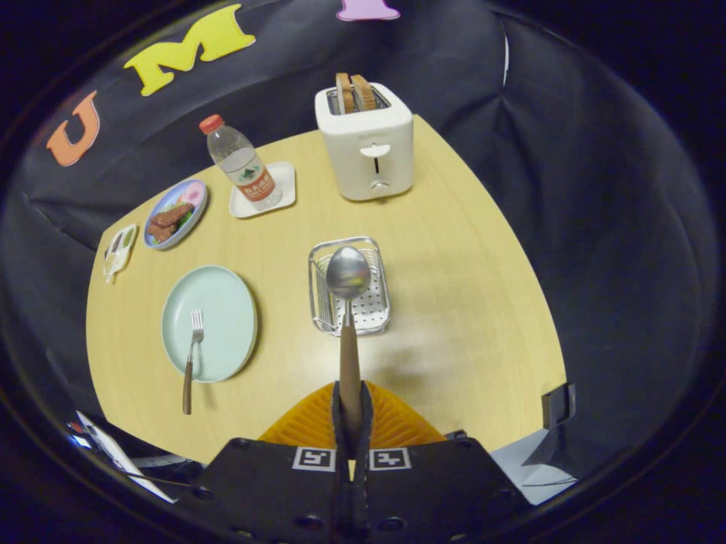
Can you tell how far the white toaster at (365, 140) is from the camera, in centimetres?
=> 24.5 centimetres
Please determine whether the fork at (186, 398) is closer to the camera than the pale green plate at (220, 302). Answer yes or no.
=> yes
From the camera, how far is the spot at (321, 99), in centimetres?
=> 28.2 centimetres
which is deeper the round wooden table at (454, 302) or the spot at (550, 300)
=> the spot at (550, 300)
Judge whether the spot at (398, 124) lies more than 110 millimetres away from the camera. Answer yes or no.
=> yes
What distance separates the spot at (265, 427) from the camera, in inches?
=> 9.8 inches
